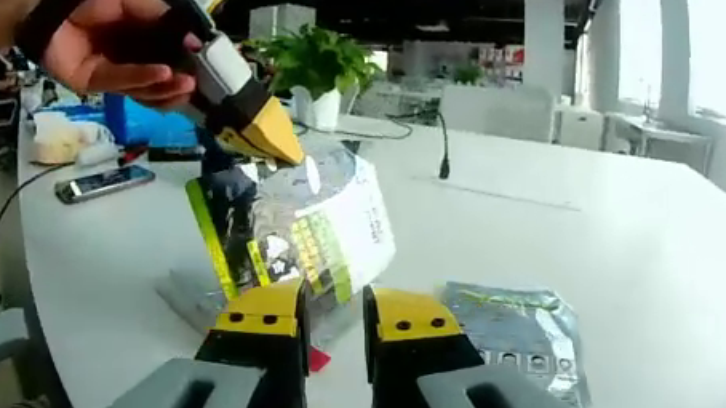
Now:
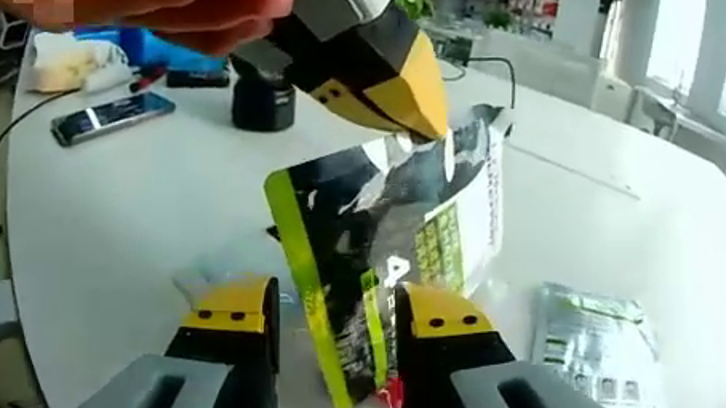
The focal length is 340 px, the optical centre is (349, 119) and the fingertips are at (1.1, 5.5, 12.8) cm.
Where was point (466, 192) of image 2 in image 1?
[333, 201]
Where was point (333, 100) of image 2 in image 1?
[231, 139]
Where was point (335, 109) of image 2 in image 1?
[234, 146]
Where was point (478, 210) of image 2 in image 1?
[358, 214]
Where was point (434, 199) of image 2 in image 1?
[302, 203]
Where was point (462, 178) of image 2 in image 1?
[329, 191]
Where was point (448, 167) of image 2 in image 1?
[313, 183]
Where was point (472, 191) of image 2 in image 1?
[340, 200]
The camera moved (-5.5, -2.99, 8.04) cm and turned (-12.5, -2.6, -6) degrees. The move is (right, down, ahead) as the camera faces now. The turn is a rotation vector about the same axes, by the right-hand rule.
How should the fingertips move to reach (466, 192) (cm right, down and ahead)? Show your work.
In image 1: (333, 201)
Lens distortion: small
With the camera's turn undone = (333, 201) rotated by (12.5, 2.6, 6) degrees = (344, 124)
Disparity in x = 344 - 466 = -122 px
Pixels from centre = 344 - 349 = -5 px
Depth = (focal length × move right - pixels from centre × move ahead) / disparity = (340 × (-5.5) - (-5) × 8.04) / (-122) = (-1870 - (-40.2)) / (-122) = -1829.8 / (-122) = 15.0 cm
Right of the camera ≈ 5.5 cm
Down from the camera ≈ 3.5 cm
Offset = (right, down, depth) - fingertips = (5.5, 3.5, 15.0) - (1.1, 5.5, 12.8) = (4.4, -2.0, 2.2) cm
Would the fingertips close on that exact spot? no
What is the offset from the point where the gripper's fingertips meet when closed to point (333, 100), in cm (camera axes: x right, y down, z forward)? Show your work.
In image 1: (231, 139)
Lens distortion: too large to triangulate
Estimated depth ≈ 13.4 cm
Right of the camera = (x - centre x) × depth / focal length = (333 - 349) × 13.4 / 340 = -0.6 cm
Down from the camera = (y - centre y) × depth / focal length = (100 - 119) × 13.4 / 340 = -0.7 cm
Offset = (right, down, depth) - fingertips = (-0.6, -0.7, 13.4) - (1.1, 5.5, 12.8) = (-1.7, -6.2, 0.6) cm
Would the fingertips close on that exact spot? no
